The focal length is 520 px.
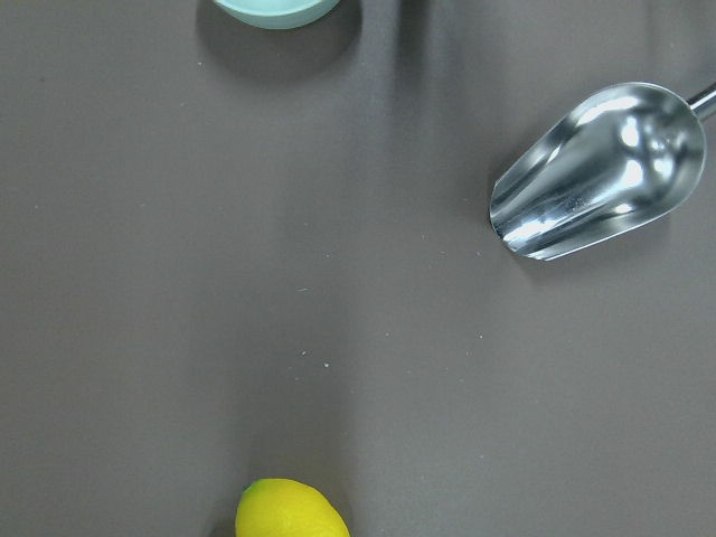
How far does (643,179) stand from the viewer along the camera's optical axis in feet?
1.192

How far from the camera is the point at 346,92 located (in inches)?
16.07

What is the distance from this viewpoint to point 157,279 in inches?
15.84

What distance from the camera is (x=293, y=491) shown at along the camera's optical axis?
0.346 meters

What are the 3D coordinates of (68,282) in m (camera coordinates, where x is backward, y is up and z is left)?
(-0.405, -0.012, 0.228)

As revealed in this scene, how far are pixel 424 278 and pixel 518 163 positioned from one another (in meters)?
0.107

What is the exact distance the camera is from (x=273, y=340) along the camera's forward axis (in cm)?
39.4

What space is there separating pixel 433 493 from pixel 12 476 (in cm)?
32.0

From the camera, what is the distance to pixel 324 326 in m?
0.393

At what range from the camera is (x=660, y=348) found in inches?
14.93

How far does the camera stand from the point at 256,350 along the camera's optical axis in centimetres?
39.4

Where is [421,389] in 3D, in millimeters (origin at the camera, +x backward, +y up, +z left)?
(-385, -92, -46)

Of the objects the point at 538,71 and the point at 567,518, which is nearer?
the point at 567,518

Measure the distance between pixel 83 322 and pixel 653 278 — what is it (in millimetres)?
435

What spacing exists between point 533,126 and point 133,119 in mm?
315

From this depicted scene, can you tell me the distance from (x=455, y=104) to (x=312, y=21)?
0.133 metres

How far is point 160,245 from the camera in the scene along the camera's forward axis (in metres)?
0.405

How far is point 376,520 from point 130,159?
0.336 meters

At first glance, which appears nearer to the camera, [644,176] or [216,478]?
[644,176]

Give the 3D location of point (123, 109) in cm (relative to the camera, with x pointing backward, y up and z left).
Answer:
(-41.6, 12.7, 19.0)
